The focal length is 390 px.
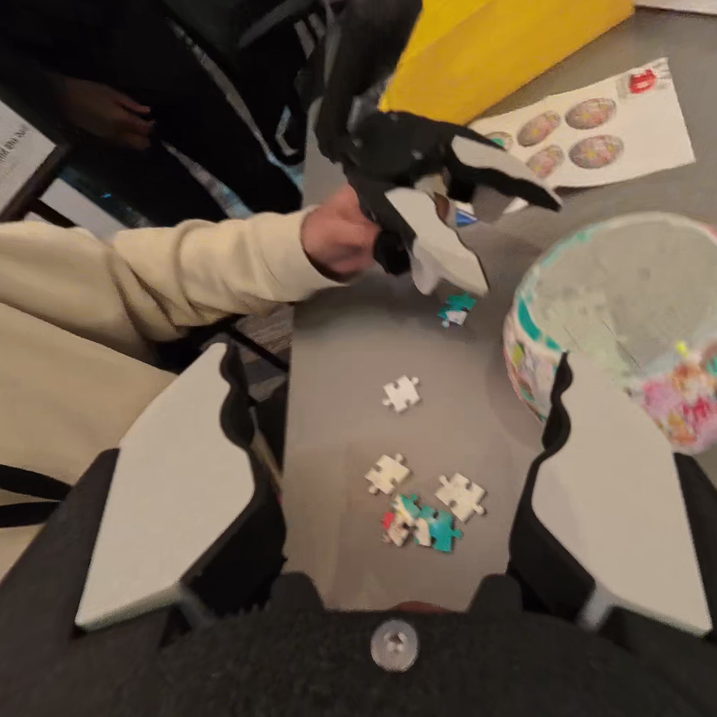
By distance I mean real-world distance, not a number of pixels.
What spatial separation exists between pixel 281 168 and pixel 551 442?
134.4cm

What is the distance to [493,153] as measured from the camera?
11.23 inches

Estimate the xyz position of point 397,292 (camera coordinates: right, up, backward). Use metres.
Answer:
(0.045, 0.069, -0.412)

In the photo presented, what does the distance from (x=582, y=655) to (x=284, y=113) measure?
1.449m

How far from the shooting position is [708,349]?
5.65 inches

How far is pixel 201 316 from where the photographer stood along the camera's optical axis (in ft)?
1.671

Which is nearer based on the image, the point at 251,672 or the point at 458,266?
the point at 251,672

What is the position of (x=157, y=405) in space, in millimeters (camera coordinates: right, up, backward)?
(-47, -12, -99)

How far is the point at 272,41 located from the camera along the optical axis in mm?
1045

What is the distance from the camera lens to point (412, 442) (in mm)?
325

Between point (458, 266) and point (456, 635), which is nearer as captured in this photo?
point (456, 635)

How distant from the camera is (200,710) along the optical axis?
0.044m

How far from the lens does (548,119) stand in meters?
0.405

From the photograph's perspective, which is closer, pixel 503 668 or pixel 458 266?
pixel 503 668

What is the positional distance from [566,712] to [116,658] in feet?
0.182

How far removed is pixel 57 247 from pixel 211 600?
0.478 m

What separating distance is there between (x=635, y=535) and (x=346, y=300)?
0.403 m

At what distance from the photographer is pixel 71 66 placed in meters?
0.801

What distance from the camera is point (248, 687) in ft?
0.149

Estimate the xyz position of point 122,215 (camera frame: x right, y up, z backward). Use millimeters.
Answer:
(-1642, 1007, -3041)

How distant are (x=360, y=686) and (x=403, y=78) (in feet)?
1.671
